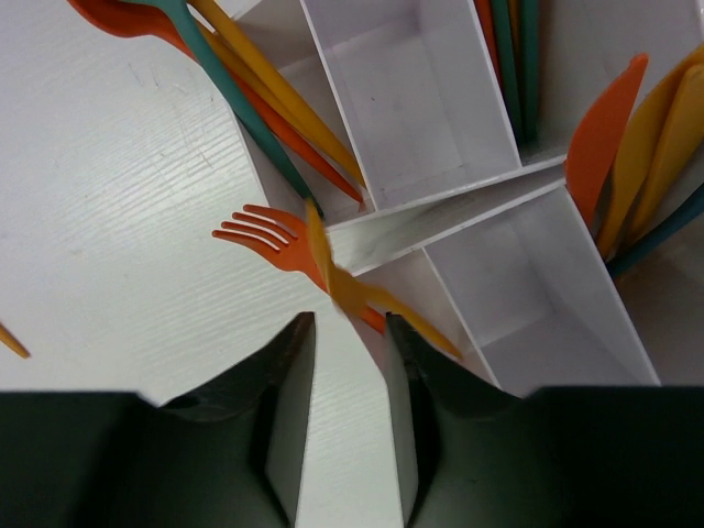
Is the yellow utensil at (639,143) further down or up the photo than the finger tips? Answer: Up
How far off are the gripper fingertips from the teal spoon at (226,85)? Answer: 11.0 cm
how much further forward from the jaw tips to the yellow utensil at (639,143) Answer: 2.0 cm
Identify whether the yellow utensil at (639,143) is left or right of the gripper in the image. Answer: Right
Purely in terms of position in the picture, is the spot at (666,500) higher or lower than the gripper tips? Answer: Lower
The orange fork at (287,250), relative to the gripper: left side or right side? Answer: Left
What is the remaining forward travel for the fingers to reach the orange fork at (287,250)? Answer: 3.6 cm
